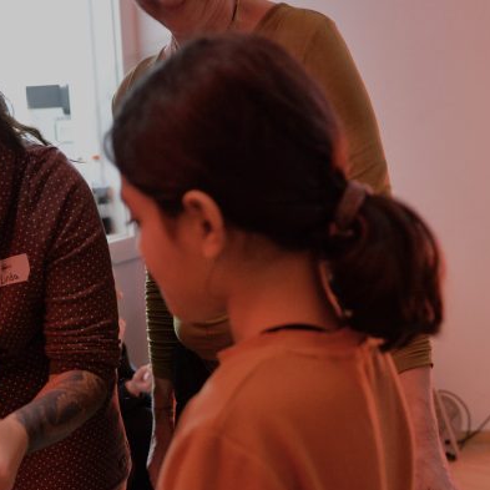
The longest measurement of the hair tie at pixel x=348, y=210 is around 0.2ft.
The camera's distance to the hair tie at pixel x=348, y=210 comes out to 4.1ft.
Taking depth into account, the hair tie at pixel x=348, y=210 and the polka dot sweater at pixel x=19, y=326 are 2.0ft apart.
The camera depth at the polka dot sweater at pixel x=19, y=326 is 5.7ft.
